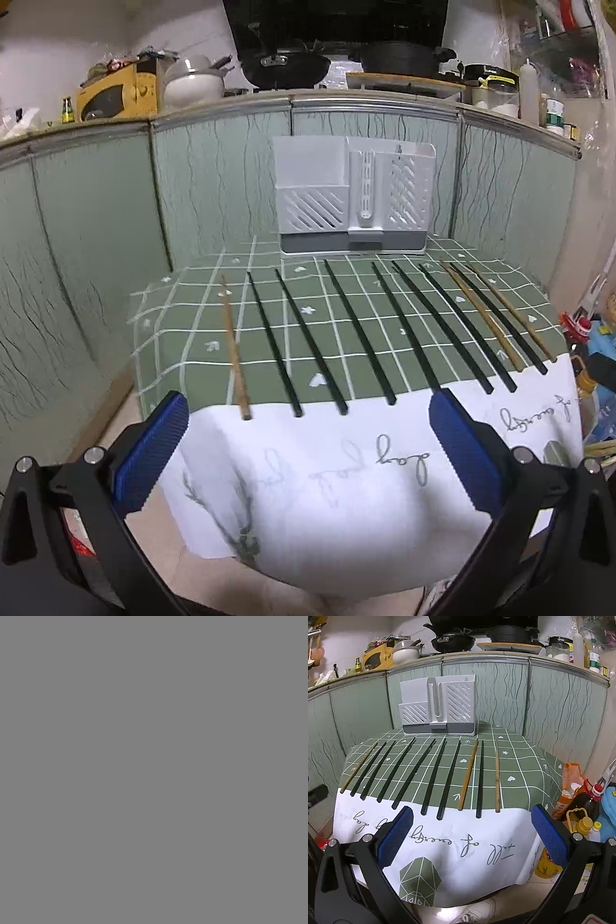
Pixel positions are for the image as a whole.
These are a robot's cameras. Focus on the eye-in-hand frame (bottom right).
(1) depth of the desk at (521, 768)
[A] 137 mm
[B] 65 mm
[C] 292 mm
Solution: [C] 292 mm
(2) What is the depth value of the point at (360, 819)?
[A] 186 mm
[B] 299 mm
[C] 771 mm
[D] 480 mm
Solution: [A] 186 mm
(3) Compare the point at (478, 689) with the point at (366, 801): which one is closer to the camera?
[A] the point at (478, 689)
[B] the point at (366, 801)
Solution: [B] the point at (366, 801)
(4) What's nearer the camera in this picture, the point at (583, 769) or the point at (514, 776)?
[A] the point at (514, 776)
[B] the point at (583, 769)
Solution: [A] the point at (514, 776)
(5) In this picture, how far from the camera is the point at (590, 713)?
[A] 224 mm
[B] 465 mm
Solution: [B] 465 mm
(6) How much is the distance from the desk at (521, 768) to the point at (360, 819)?
[A] 534 mm
[B] 195 mm
[C] 323 mm
Solution: [C] 323 mm
(7) Tell me how far into the scene the point at (517, 668) sits, measured from the camera.
[A] 517 mm
[B] 155 mm
[C] 946 mm
[D] 283 mm
Solution: [A] 517 mm
(8) How far from the point at (514, 776) is the point at (478, 689)?
[A] 219 mm
[B] 351 mm
[C] 564 mm
Solution: [C] 564 mm
